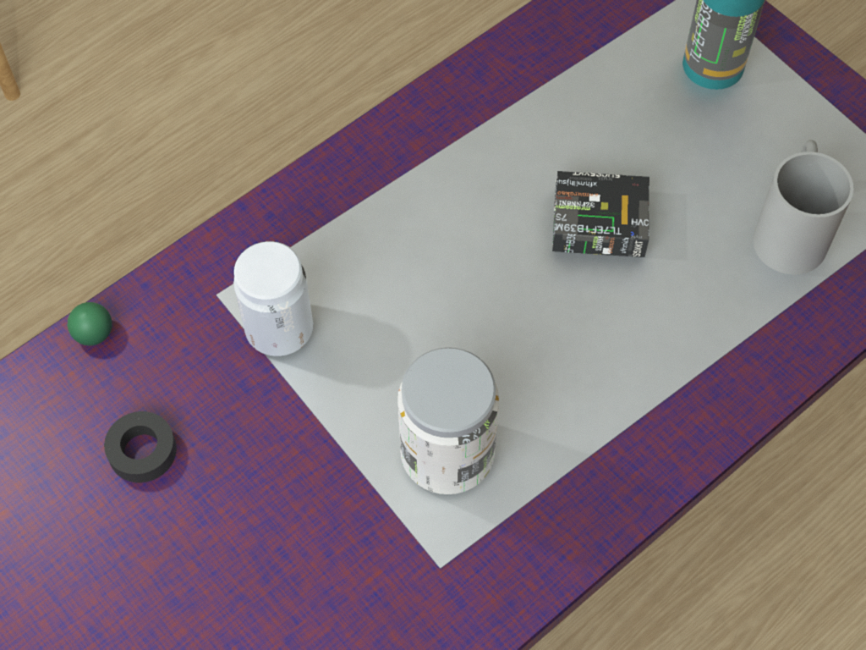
What is the Euclidean distance between the jar located at x=273, y=298 and the mug located at x=808, y=192?
Answer: 0.51 m.
Need to know how long the mug located at x=808, y=192 is before moving on.
Answer: 0.12 m.
the depth at the box located at x=601, y=214?
Answer: 1.34 m.
need width of the roll of tape located at x=134, y=429
Answer: 0.06 m.
In the real world, how wide is the jar located at x=273, y=298?
Answer: 0.06 m.
